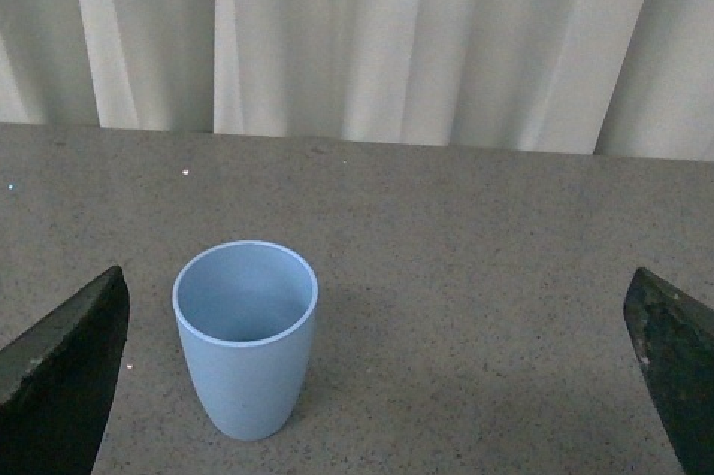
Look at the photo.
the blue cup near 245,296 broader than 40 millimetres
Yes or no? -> Yes
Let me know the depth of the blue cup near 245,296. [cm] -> The estimated depth of the blue cup near 245,296 from the camera is 38.5 centimetres.
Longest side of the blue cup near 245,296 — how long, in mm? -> Judging from the image, the blue cup near 245,296 is about 118 millimetres long.
